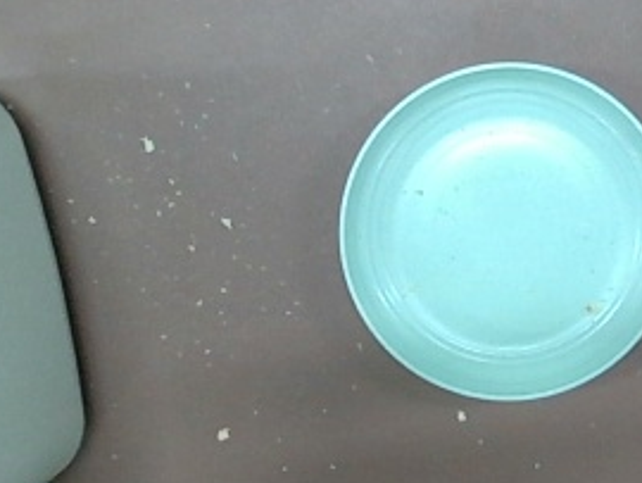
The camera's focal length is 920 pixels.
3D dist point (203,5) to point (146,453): 28.0 centimetres
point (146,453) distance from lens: 60.6 centimetres
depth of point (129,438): 60.6 centimetres
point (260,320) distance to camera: 58.4 centimetres
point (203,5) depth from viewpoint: 56.9 centimetres
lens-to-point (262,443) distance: 59.3 centimetres
